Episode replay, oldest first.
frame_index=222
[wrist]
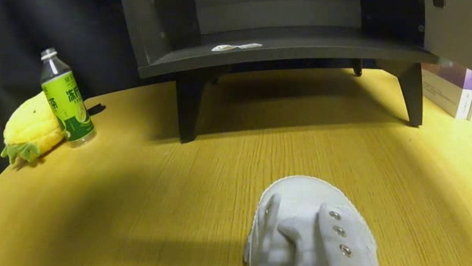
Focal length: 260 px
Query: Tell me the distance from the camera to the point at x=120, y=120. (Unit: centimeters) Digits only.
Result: 48.9
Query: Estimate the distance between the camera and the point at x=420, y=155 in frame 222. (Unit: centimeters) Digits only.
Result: 23.9
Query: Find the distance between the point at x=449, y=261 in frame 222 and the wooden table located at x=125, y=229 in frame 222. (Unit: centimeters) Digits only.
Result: 28.8
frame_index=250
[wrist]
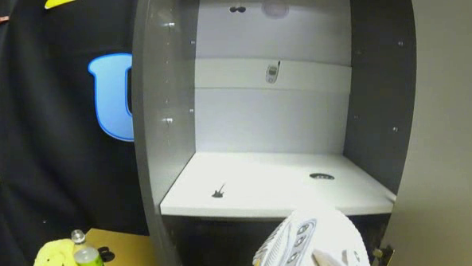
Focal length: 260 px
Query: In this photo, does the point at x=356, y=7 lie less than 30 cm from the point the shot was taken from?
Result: No
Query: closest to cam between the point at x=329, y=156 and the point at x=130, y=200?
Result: point at x=329, y=156
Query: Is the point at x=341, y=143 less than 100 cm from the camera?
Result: Yes
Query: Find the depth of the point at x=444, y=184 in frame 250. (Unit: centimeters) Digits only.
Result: 22.0
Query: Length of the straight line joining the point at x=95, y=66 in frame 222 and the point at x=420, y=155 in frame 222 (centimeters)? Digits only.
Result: 78.5
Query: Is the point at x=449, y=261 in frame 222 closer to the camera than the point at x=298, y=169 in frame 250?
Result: Yes
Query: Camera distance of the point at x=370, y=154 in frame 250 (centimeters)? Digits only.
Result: 44.1
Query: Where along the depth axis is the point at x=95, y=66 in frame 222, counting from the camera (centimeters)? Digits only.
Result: 66.2
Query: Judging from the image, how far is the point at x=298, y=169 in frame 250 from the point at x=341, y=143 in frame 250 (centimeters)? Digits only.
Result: 17.5
